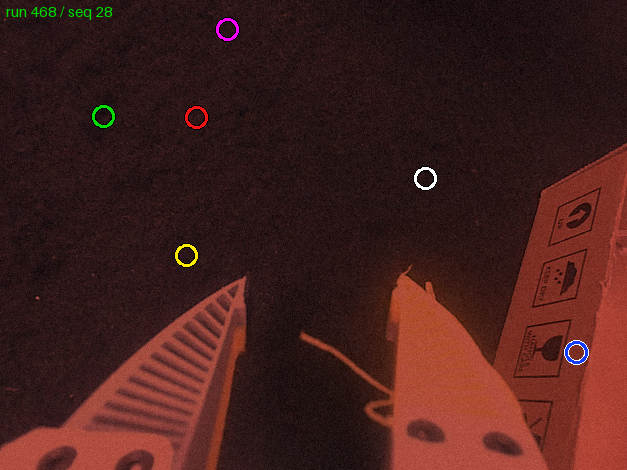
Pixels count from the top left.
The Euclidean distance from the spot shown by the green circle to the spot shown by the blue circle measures 0.198 meters.
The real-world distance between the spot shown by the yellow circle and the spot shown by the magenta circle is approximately 0.112 meters.
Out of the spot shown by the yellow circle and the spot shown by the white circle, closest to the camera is the spot shown by the yellow circle.
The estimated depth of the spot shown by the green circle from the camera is 0.183 meters.
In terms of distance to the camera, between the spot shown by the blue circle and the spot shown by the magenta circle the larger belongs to the spot shown by the magenta circle.
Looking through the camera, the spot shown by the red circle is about 0.193 meters away.
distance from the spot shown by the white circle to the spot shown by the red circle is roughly 0.110 meters
